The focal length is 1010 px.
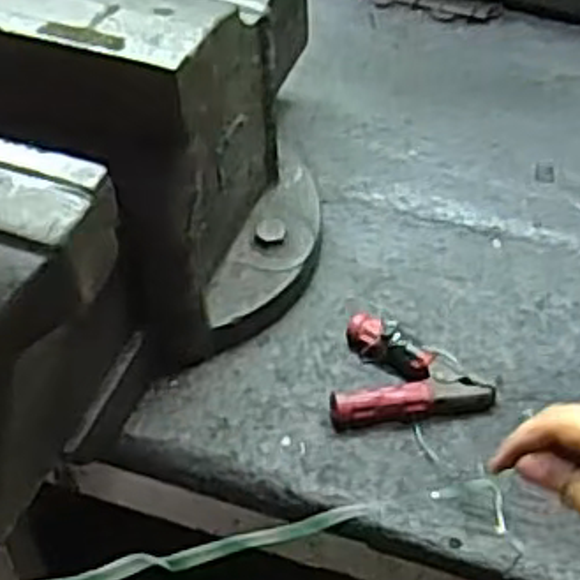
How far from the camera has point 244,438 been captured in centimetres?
69.1

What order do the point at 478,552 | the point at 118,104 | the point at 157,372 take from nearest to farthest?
the point at 118,104 < the point at 478,552 < the point at 157,372

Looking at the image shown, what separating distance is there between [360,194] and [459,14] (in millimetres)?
273

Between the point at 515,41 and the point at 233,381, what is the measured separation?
0.491 metres

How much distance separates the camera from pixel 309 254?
2.520 feet

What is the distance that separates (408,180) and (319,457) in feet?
0.956

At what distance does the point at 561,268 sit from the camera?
795 millimetres

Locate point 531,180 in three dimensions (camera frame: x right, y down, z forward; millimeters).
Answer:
(206, -93, 862)

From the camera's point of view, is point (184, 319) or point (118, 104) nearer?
point (118, 104)

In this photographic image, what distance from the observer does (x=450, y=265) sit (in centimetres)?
80.2

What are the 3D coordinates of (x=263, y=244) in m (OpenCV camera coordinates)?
(-0.020, -0.034, 0.759)

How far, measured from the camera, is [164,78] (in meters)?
0.529

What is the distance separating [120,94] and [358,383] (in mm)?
283

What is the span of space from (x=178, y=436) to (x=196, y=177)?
185 millimetres

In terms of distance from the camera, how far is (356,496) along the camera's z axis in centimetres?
66.6

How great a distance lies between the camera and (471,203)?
850mm

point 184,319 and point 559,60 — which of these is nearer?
point 184,319

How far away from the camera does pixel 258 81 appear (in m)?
0.720

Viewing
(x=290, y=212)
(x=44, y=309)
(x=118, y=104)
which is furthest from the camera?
(x=290, y=212)

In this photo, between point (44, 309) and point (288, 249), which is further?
point (288, 249)

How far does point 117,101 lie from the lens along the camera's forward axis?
1.834 ft

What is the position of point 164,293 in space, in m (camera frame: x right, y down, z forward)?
(-0.083, 0.003, 0.672)

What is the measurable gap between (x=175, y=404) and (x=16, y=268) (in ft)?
0.909
